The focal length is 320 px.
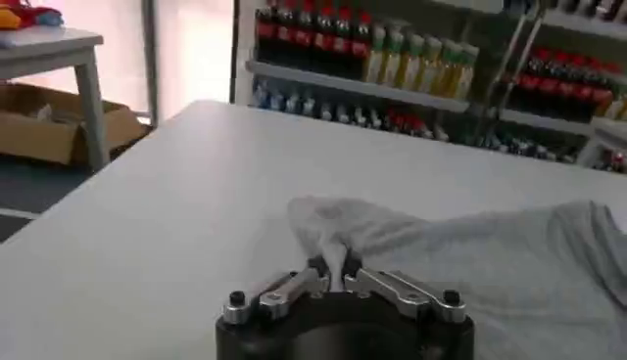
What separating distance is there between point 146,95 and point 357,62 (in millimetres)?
1396

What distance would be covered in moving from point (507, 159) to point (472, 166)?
10.4 centimetres

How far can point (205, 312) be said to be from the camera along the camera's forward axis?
19.9cm

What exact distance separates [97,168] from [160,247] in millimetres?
953

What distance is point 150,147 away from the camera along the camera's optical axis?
371 mm

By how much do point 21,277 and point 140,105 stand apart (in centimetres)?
209.4

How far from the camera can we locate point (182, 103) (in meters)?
1.991

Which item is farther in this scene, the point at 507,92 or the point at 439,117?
the point at 439,117

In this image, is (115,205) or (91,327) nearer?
(91,327)

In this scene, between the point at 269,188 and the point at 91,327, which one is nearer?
the point at 91,327

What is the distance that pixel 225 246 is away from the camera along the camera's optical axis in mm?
253

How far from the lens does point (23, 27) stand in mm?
789

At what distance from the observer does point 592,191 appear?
490mm

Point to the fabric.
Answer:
(470, 259)

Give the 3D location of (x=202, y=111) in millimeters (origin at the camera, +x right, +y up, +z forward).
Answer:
(-175, 114, 503)

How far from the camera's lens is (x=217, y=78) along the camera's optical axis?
1.917 metres

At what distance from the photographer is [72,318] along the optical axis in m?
0.182

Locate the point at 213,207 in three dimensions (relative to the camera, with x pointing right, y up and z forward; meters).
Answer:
(-0.092, -0.022, 0.293)
